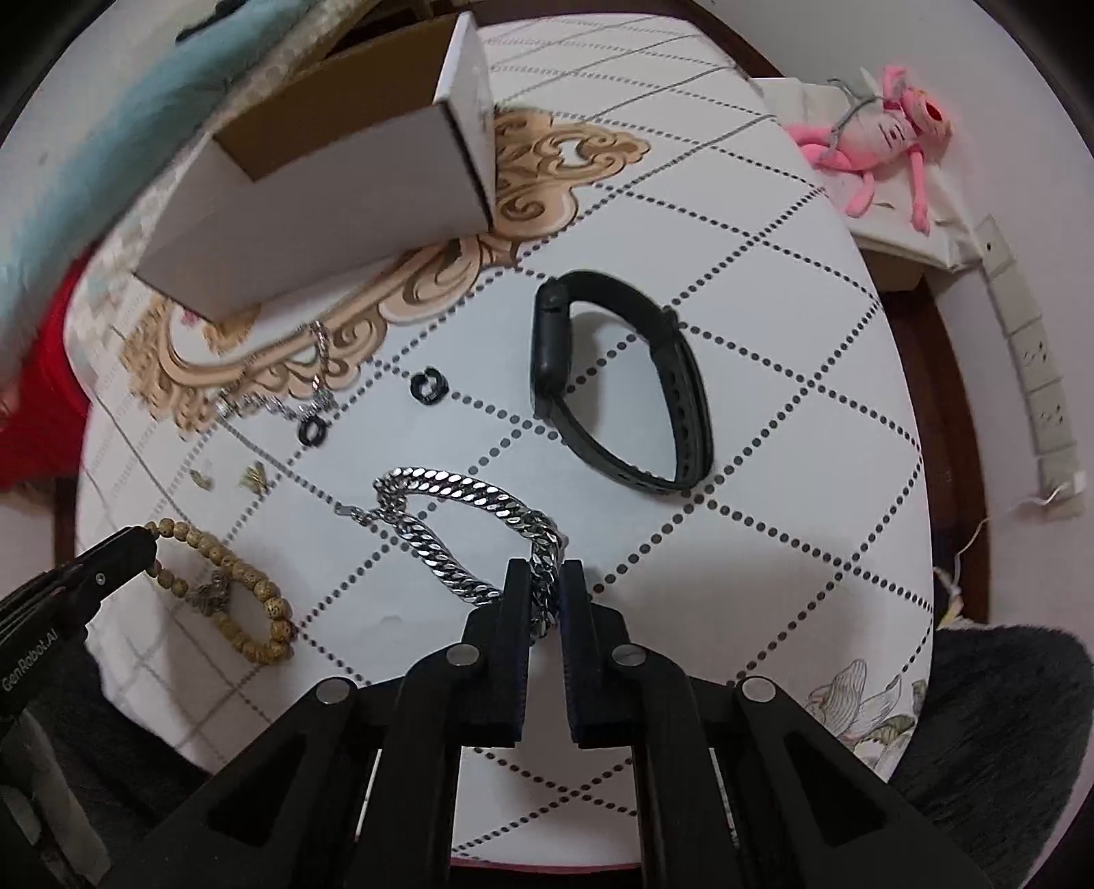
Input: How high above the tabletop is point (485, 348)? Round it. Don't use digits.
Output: zero centimetres
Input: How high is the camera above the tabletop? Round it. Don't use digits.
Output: fourteen centimetres
